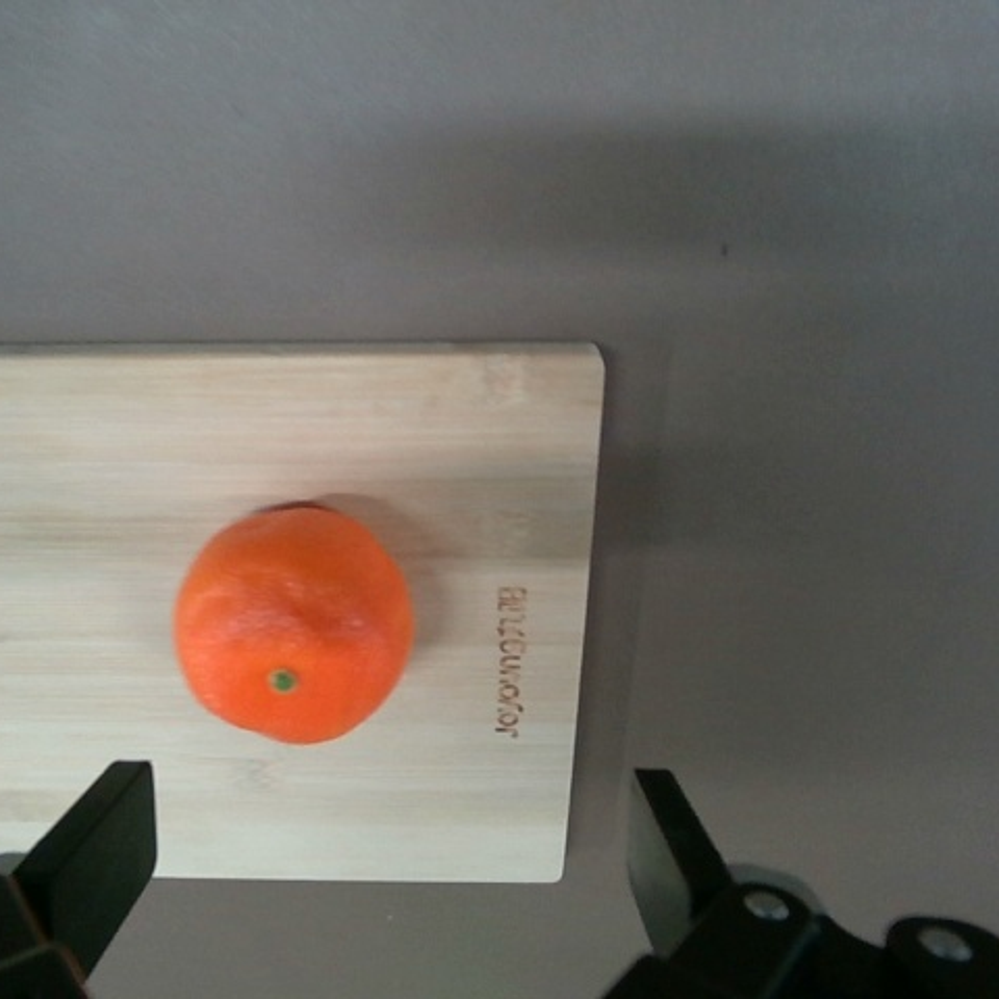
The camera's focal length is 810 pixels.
[request] How far across, left or right, is the orange located at (x=292, y=612) from the jaws in centimeters? A rough figure will do. Use a full sentence.
[reply] For the fingers to line up with the orange located at (x=292, y=612), the hand should shift 3 cm left.
[request] what move, relative to the hand itself, reaches the cutting board located at (x=32, y=498)
In centimeters, please. A rough figure will do. Use a full sentence.
[reply] For the tool tip to get to the cutting board located at (x=32, y=498), move it 13 cm left, 6 cm up and 11 cm forward.
[request] Project the fingertip-to-orange located at (x=292, y=612) vector onto the approach axis: how long is it in centimeters? A rough figure will do. Use a full sentence.
[reply] The forward offset of the orange located at (x=292, y=612) from the gripper's fingertips along the gripper's axis is 7 cm.
